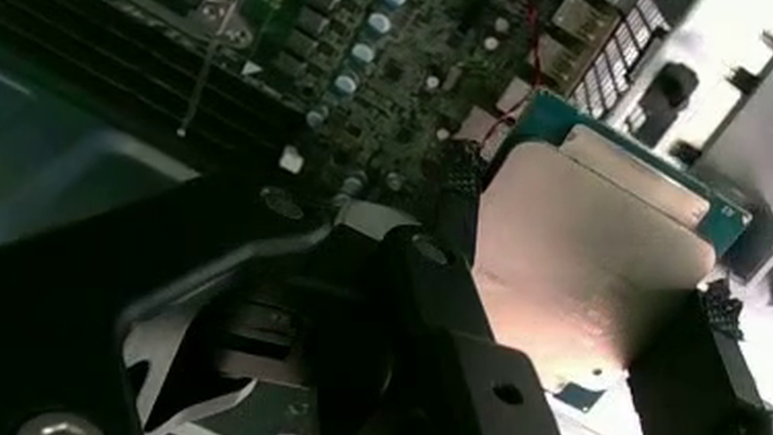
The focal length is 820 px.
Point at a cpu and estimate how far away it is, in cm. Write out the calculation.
Pixel: (598, 250)
Endpoints: (482, 191), (667, 314)
Apparent size = sqrt((667 - 482)^2 + (314 - 191)^2) = 222 px
Real size ≈ 4.1 cm
Depth = focal length * real size / apparent size = 820 * 4.1 / 222 = 15.1 cm
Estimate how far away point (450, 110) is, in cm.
33.9
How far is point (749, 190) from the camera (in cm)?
37.5
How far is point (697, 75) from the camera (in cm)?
18.2
